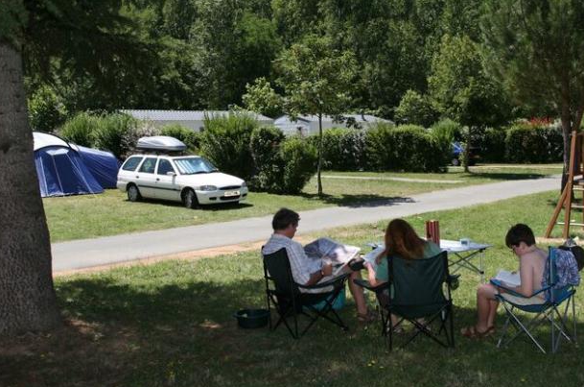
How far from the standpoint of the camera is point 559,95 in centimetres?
1659

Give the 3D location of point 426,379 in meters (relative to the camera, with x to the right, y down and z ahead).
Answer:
(1.01, 1.40, 5.44)

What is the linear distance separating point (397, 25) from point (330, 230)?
46.5 meters

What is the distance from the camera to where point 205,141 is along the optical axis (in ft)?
75.2

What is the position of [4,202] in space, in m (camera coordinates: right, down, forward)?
(-2.52, 0.07, 6.40)

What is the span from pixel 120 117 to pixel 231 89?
1404 inches

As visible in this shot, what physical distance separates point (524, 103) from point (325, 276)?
1250 centimetres

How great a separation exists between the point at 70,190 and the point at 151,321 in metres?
15.7

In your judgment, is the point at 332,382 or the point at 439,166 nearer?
the point at 332,382

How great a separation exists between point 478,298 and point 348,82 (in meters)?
14.5

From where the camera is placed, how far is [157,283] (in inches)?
362

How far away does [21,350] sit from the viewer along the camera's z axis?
250 inches

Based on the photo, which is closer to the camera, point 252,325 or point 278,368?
point 278,368

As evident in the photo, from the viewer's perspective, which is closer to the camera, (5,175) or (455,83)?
(5,175)

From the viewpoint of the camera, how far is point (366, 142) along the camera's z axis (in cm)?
3211

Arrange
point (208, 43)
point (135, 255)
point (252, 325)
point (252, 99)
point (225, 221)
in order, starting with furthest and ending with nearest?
point (208, 43), point (252, 99), point (225, 221), point (135, 255), point (252, 325)

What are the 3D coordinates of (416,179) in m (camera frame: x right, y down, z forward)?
(4.64, -0.54, 26.56)

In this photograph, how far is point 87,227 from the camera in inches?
599

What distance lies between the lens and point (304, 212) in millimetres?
17499

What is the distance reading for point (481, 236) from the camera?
12.4 meters

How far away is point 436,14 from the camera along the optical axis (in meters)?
66.1

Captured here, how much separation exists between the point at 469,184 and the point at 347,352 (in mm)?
19027

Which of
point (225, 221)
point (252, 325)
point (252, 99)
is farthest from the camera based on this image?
point (252, 99)
